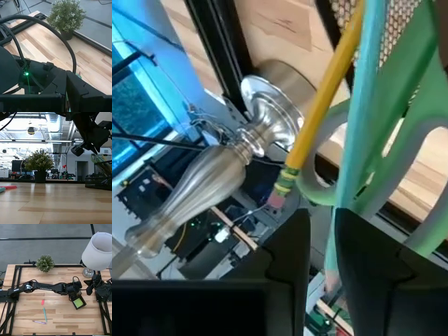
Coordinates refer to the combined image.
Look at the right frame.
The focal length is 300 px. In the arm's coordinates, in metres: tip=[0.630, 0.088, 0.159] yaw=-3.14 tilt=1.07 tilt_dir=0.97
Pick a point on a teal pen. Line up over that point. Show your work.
Teal pen: at (348, 177)
Going straight down, the gripper lands at: (353, 194)
Gap right in the picture: about -0.006 m
Gap up in the picture: about 0.003 m
Picture right, in the arm's axes = (cos(yaw), sin(yaw)) = (cos(-3.14), sin(-3.14)) = (-1.000, -0.002)
Picture up, in the arm's axes = (-sin(yaw), cos(yaw)) = (0.002, -1.000)
Move = gap right * picture right + gap up * picture up = -0.006 * (-1.000, -0.002) + 0.003 * (0.002, -1.000) = (0.006, -0.003) m
New position = tip + move = (0.630, 0.088) + (0.006, -0.003) = (0.636, 0.085) m
Distance to move = sqrt(0.006^2 + (-0.003)^2) = 0.007 m
Lined up already (within 0.02 m)? 0.007 < 0.02, so yes
